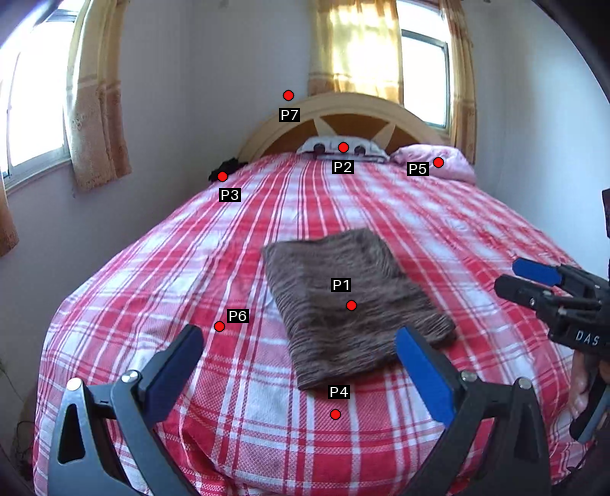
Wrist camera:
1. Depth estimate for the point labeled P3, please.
Approx. 61.0 inches.
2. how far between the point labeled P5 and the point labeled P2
Approx. 25.7 inches.
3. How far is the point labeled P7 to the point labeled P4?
Approx. 79.8 inches.
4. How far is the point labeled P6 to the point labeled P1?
Approx. 6.4 inches.
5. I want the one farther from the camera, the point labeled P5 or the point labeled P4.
The point labeled P5.
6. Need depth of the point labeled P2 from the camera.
Approx. 55.3 inches.
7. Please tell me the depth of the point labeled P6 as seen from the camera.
Approx. 10.6 inches.
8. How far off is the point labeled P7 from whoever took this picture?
Approx. 61.5 inches.
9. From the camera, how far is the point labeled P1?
Approx. 10.4 inches.
